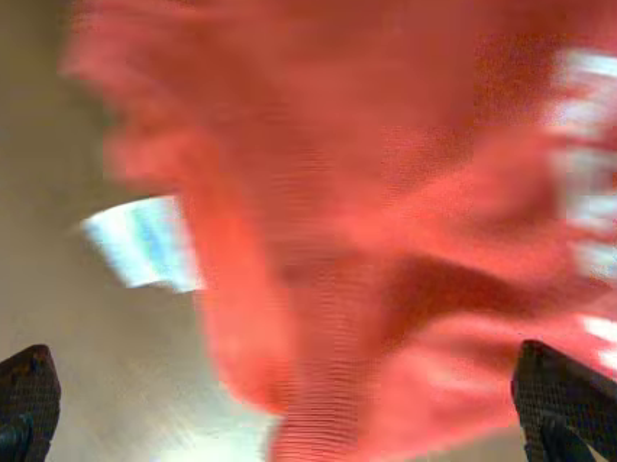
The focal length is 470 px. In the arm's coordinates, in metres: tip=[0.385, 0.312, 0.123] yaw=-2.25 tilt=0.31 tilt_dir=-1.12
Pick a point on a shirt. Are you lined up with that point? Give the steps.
Shirt: pixel (404, 187)
Where the gripper would land: (250, 223)
Error right in the image ~ 0.046 m
Error up in the image ~ 0.028 m
Image right, in the arm's axes = (cos(yaw), sin(yaw)) = (cos(-2.25), sin(-2.25)) = (-0.628, -0.778)
Image up, in the arm's axes = (-sin(yaw), cos(yaw)) = (0.778, -0.628)
Move = error right * image right + error up * image up = 0.046 * (-0.628, -0.778) + 0.028 * (0.778, -0.628) = (-0.007, -0.053) m
Goal = tip + move = (0.385, 0.312) + (-0.007, -0.053) = (0.378, 0.259) m
Length of the move = sqrt((-0.007)**2 + (-0.053)**2) = 0.053 m
Lined up (within 0.02 m)? 0.053 >= 0.02, so no
